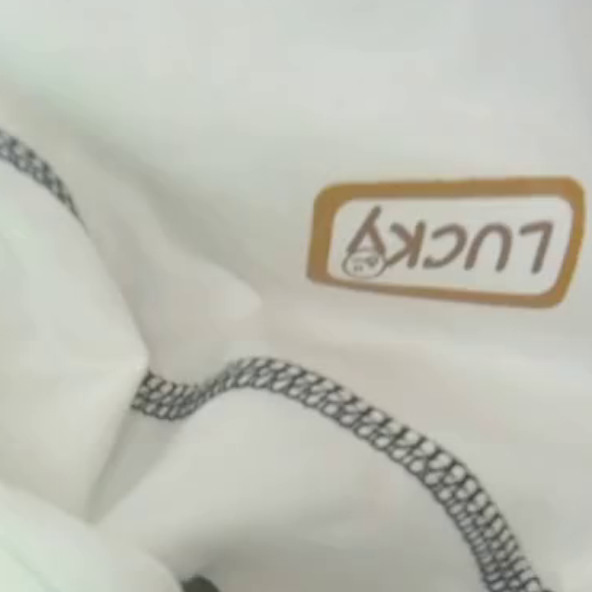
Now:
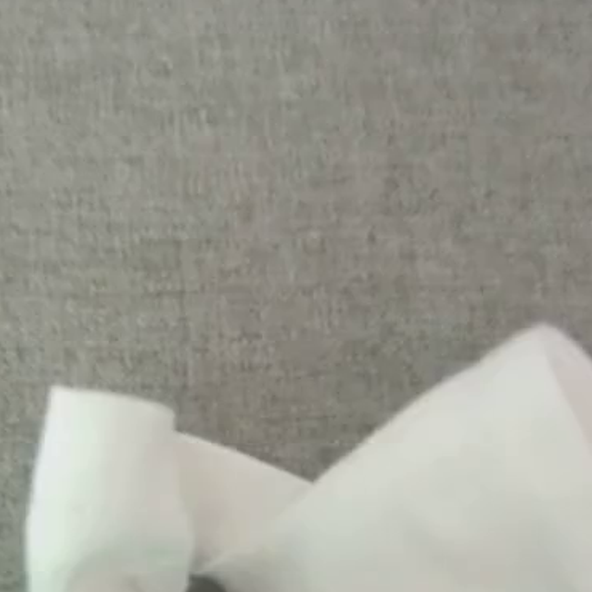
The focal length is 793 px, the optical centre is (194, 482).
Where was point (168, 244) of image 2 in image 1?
out of view
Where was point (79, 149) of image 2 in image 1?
out of view
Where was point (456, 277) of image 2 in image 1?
out of view
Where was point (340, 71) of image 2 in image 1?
out of view
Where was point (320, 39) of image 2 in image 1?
out of view
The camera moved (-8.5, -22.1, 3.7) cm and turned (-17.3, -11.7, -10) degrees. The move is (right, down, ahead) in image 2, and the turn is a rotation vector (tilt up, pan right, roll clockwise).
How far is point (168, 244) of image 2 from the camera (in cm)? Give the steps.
Match in image 1: out of view, so can't triangulate
Depth by eye ≈ 10.8 cm
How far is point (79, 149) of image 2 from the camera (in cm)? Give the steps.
Match in image 1: out of view, so can't triangulate
Depth by eye ≈ 11.1 cm
